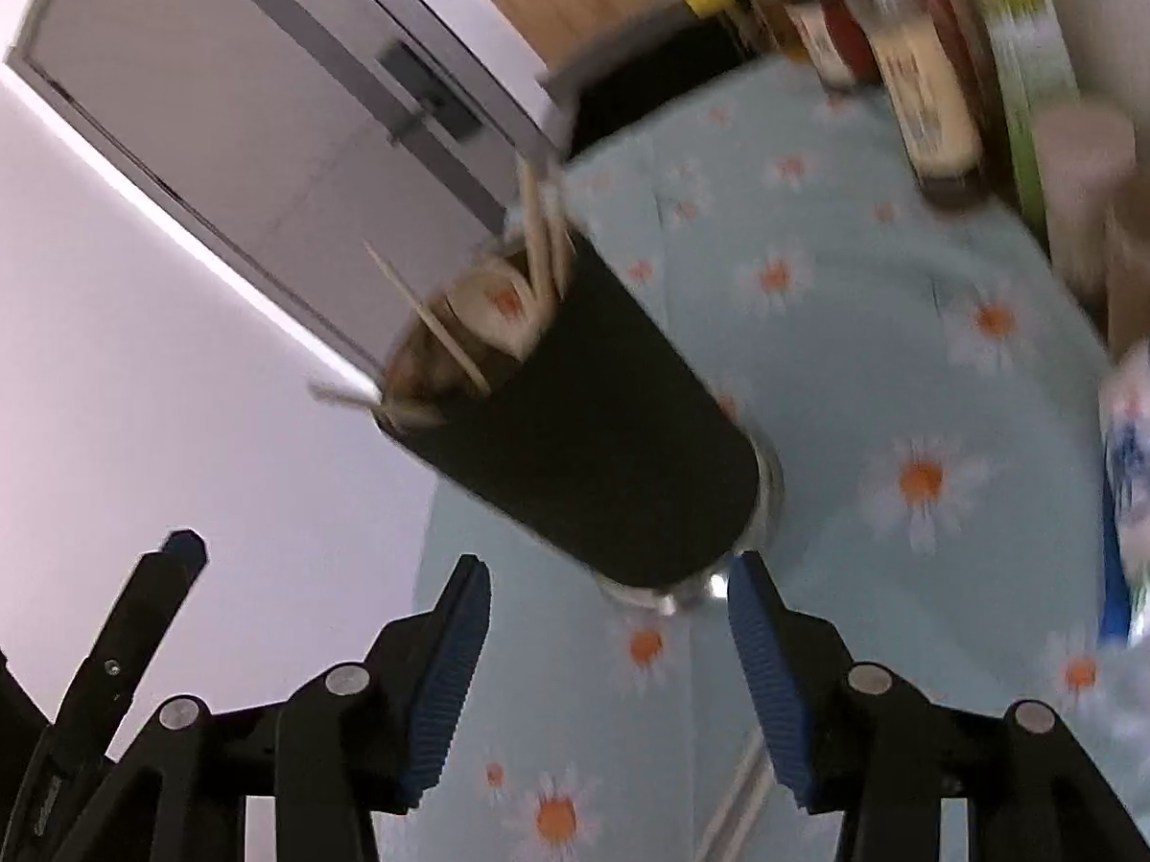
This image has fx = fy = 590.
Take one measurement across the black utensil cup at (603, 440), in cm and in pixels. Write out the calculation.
Real size ≈ 9.6 cm
Opposite edges: (516, 521), (686, 364)
Size in pixels = √((686 − 516)² + (521 − 364)²) = 231 px
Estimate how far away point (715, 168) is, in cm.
50.8
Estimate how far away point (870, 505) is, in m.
0.26
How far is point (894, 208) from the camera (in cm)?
34.5
